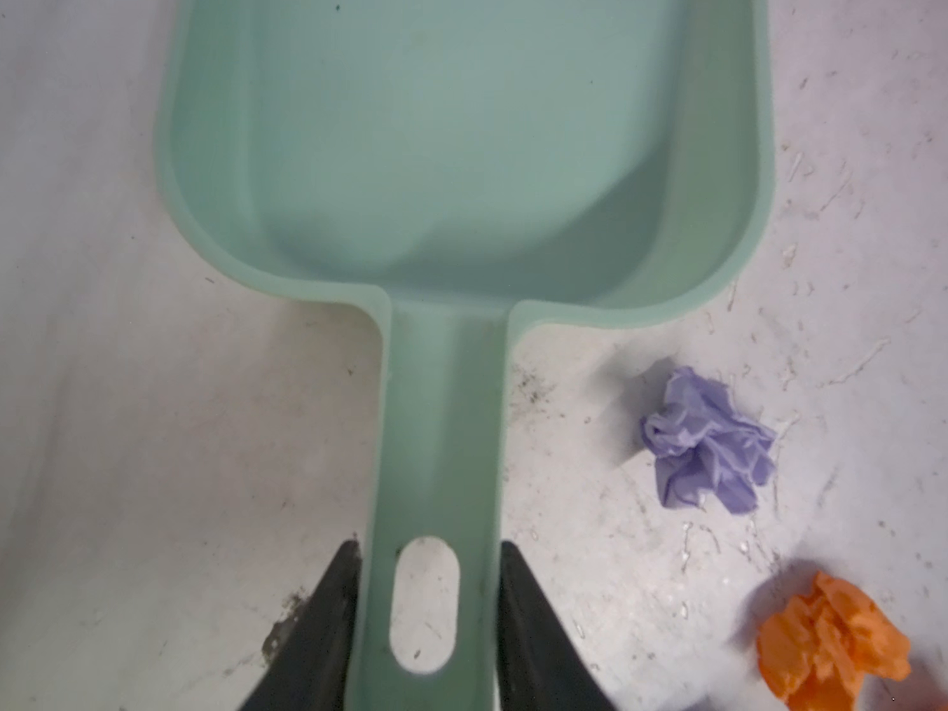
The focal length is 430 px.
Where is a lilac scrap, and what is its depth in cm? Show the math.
Position in the image: (704, 451)
Endpoints: (677, 507), (730, 400)
Size in pixels = √((730 − 677)² + (507 − 400)²) = 119 px
Actual size ≈ 2.9 cm
Depth = focal length × actual size ÷ size in pixels = 430 × 2.9 ÷ 119 = 10.5 cm
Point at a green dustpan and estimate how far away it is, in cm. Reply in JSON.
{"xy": [461, 145], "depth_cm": 12.5}
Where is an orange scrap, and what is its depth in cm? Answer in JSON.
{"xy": [830, 648], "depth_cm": 10.8}
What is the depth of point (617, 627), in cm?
12.2
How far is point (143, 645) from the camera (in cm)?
12.3
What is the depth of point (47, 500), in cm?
12.4
